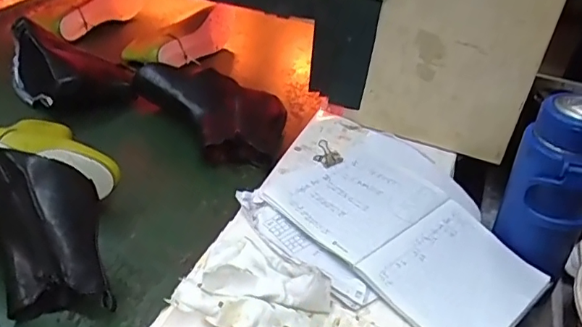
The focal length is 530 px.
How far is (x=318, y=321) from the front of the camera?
0.523 metres

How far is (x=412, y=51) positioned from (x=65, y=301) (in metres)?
0.550

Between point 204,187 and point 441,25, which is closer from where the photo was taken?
point 441,25

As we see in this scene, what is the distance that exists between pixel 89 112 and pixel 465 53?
574 millimetres

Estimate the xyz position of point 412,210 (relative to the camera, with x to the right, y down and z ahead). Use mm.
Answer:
(156, 60, 675)

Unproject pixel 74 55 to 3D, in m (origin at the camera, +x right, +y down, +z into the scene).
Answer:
(-0.357, -0.179, 0.873)

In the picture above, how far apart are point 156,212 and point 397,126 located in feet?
1.303

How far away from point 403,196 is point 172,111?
39.9cm

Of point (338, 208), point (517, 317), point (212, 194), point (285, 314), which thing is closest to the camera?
point (285, 314)

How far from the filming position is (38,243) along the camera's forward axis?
1.739 feet

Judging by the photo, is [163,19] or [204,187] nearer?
[204,187]

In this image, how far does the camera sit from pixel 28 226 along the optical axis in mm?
532

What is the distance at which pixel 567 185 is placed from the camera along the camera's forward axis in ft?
1.928

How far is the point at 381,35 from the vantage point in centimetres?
78.9

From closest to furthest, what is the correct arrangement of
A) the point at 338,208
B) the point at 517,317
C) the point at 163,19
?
the point at 517,317, the point at 338,208, the point at 163,19

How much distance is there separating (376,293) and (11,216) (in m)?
0.385

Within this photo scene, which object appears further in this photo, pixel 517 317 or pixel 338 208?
pixel 338 208

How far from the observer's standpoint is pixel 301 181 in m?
0.697

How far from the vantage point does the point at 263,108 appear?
2.766 ft

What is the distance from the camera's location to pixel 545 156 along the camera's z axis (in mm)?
600

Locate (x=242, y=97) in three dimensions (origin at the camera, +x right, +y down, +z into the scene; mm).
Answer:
(-78, -106, 849)

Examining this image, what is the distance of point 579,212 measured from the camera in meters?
0.602

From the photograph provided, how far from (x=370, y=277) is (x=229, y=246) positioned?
157 millimetres
